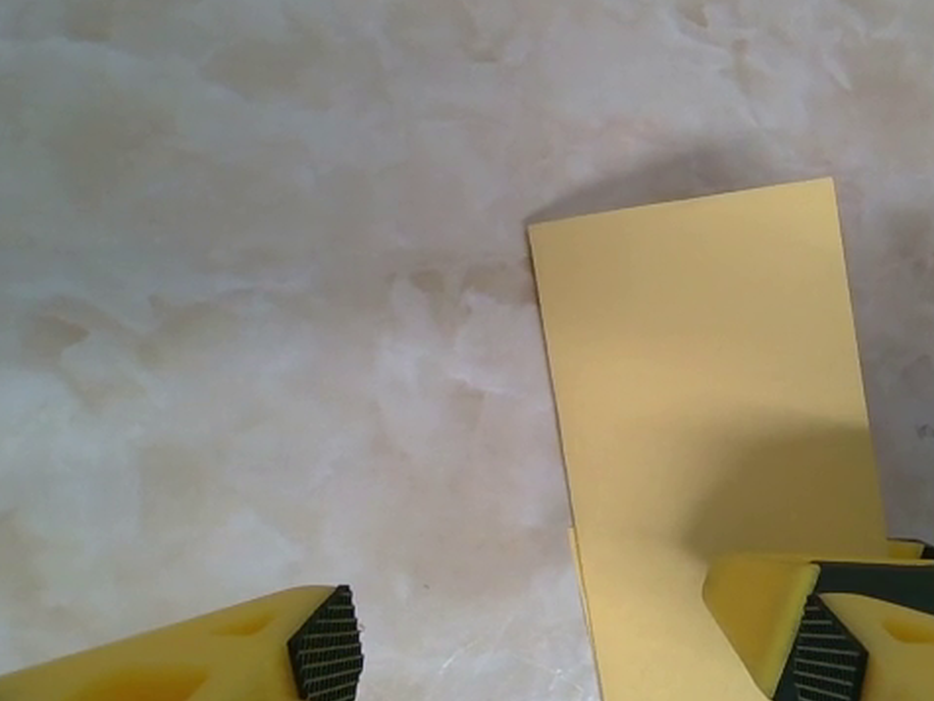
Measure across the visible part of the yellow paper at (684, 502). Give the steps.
Actual size ≈ 9.5 cm
Endpoints: (576, 519), (875, 474)
Apparent size = sqrt((875 - 576)^2 + (519 - 474)^2) = 302 px
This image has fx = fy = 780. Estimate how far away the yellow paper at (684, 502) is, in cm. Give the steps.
Distance from the camera = focal length * actual size / apparent size = 780 * 9.5 / 302 = 24.5 cm
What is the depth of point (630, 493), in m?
0.245
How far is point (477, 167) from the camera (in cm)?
24.3
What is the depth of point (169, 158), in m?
0.207
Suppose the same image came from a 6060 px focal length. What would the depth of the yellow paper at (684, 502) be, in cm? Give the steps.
Distance from the camera = focal length * actual size / apparent size = 6060 * 9.5 / 302 = 190.6 cm
